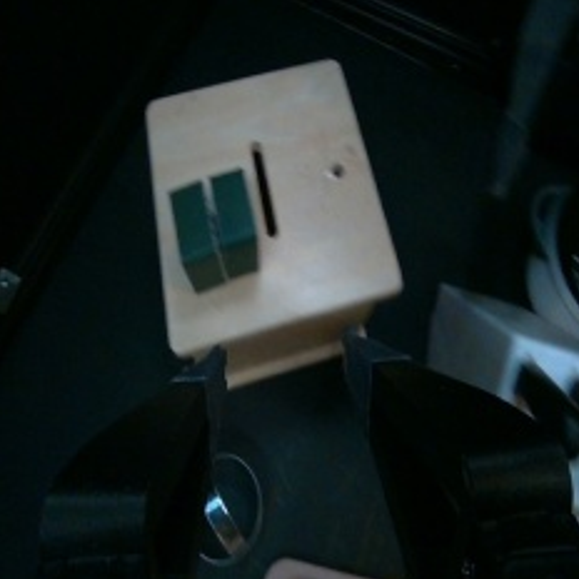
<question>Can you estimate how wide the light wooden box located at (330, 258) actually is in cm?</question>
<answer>roughly 14.7 centimeters</answer>
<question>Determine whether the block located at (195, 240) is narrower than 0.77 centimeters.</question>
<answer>nope</answer>
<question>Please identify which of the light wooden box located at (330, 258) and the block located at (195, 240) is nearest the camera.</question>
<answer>the block</answer>
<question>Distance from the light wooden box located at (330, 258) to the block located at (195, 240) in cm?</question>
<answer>roughly 8.8 centimeters</answer>
